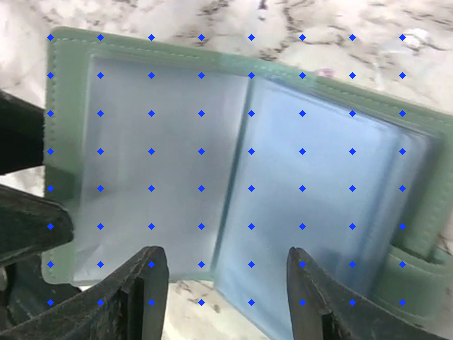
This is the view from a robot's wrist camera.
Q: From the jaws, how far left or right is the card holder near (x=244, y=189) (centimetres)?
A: right 0.7 cm
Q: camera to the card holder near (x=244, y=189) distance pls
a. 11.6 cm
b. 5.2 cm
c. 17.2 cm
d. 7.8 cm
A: c
